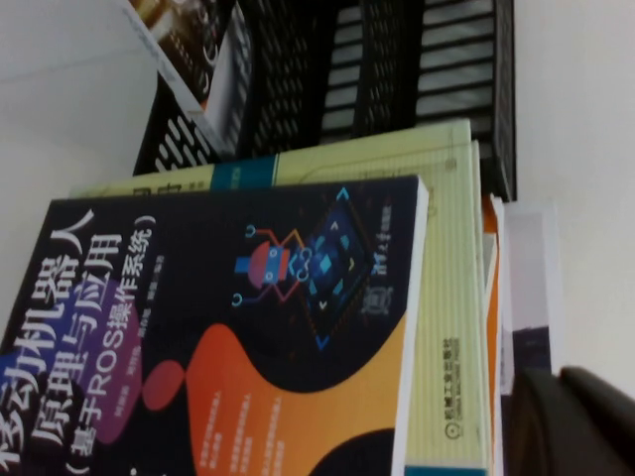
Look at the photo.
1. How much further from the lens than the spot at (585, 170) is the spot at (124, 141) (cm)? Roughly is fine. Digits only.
20
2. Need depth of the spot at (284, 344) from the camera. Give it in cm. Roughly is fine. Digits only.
28
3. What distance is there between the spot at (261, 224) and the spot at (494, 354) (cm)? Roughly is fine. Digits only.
13
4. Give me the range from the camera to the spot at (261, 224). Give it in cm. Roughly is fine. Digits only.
31
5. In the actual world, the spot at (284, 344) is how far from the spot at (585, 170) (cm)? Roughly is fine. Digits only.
25
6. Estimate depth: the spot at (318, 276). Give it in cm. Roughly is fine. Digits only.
28
